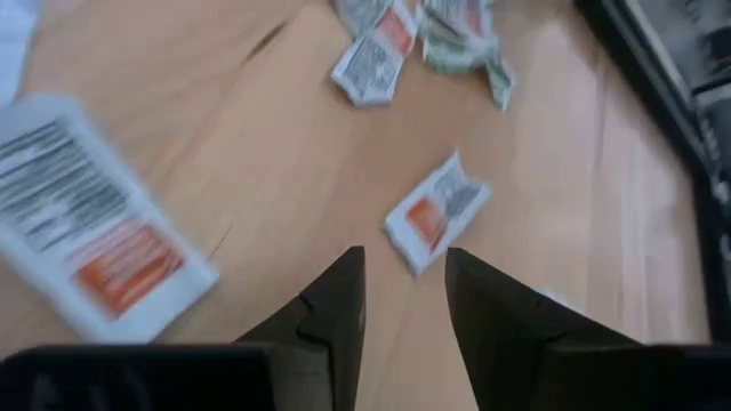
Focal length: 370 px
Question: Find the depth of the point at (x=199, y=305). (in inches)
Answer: 4.2 inches

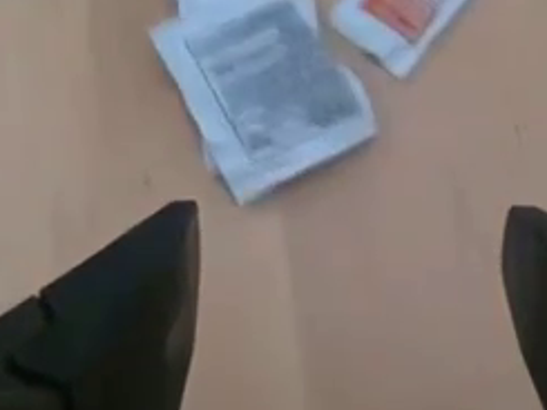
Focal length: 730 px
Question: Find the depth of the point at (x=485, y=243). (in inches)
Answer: 8.0 inches

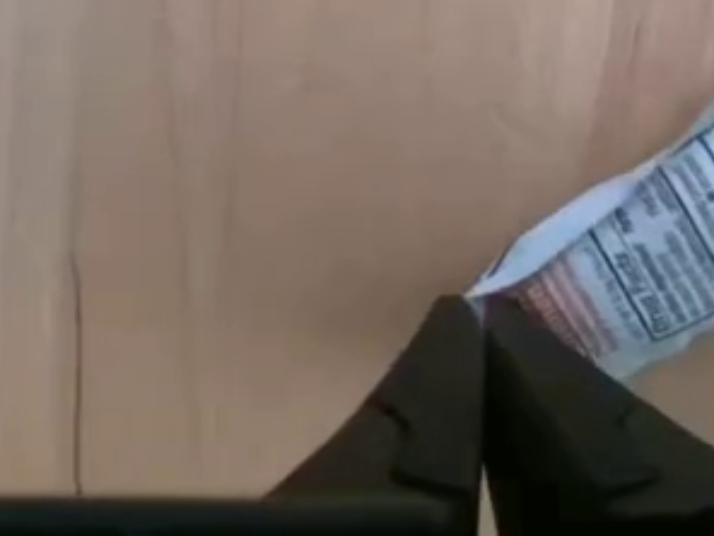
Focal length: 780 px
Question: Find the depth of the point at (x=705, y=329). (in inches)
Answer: 4.1 inches

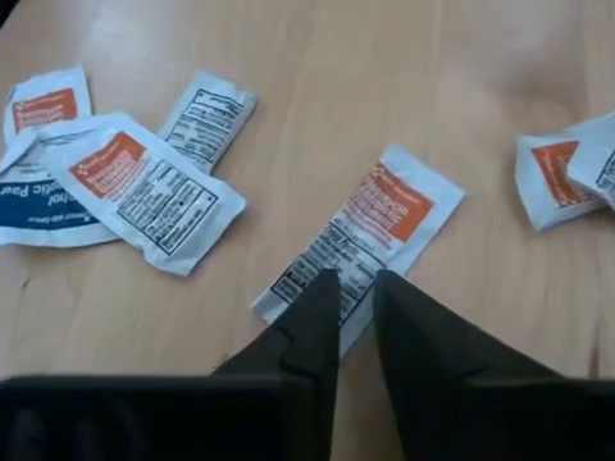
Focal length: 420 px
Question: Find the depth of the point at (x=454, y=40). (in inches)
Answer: 5.5 inches

